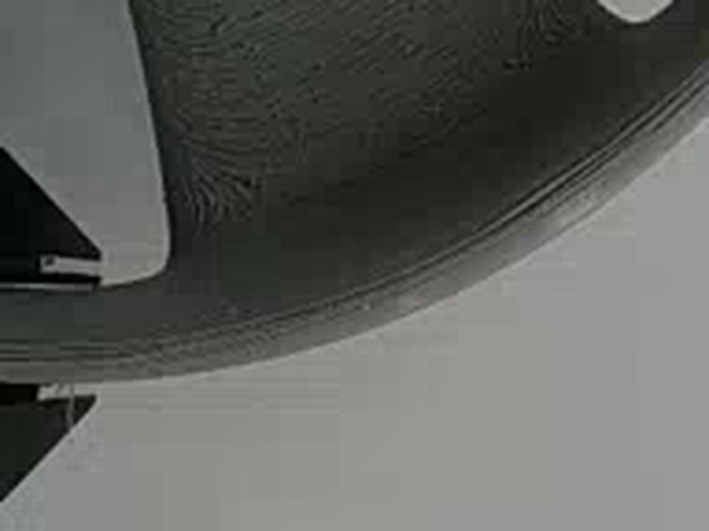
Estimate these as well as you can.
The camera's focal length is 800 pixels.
**Who's farther from the camera here, pixel (101, 164) or the wheel near (334, 119)?**
pixel (101, 164)

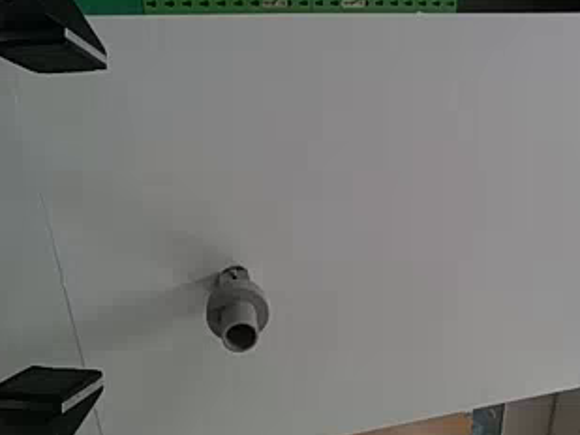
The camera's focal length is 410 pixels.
**Who's farther from the camera here, the peg near (239, 315) or pixel (246, 207)?**
pixel (246, 207)

